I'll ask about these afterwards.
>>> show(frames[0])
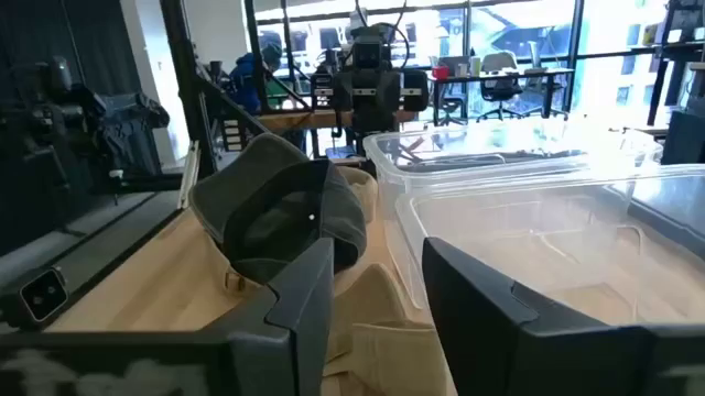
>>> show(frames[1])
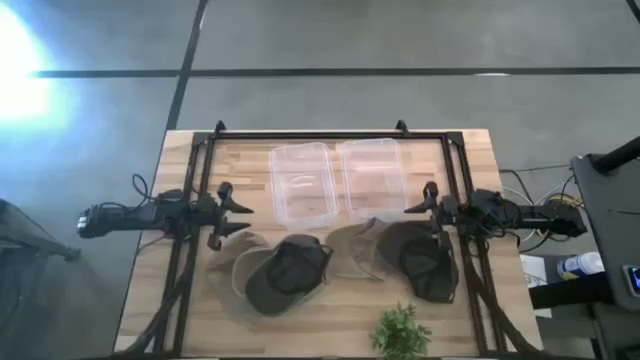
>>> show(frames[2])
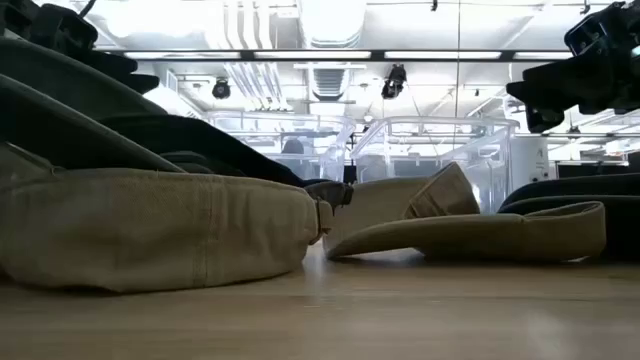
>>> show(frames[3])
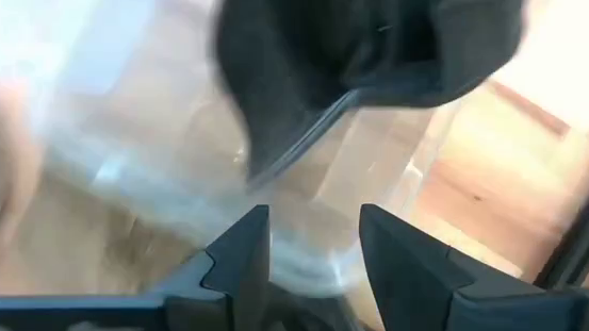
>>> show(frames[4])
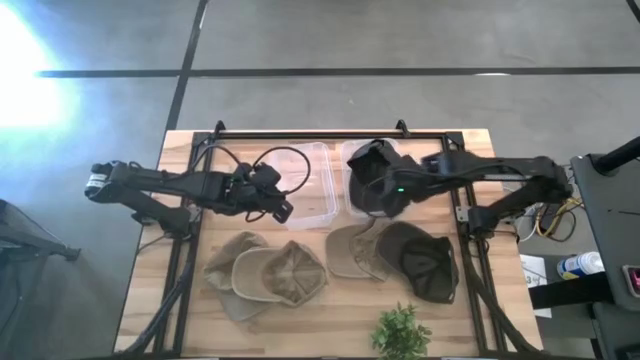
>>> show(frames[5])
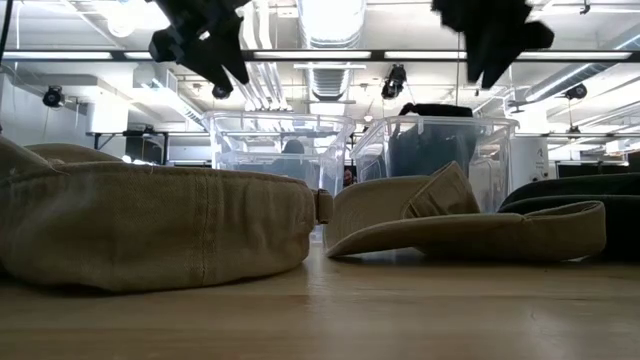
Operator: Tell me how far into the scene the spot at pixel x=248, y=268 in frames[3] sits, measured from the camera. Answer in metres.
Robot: 0.07 m.
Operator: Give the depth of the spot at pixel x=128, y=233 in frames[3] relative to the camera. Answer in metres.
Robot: 0.31 m.
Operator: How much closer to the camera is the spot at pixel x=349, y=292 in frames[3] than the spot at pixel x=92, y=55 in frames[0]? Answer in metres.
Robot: 2.75 m.
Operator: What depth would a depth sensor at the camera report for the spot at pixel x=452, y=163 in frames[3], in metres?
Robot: 0.31 m.
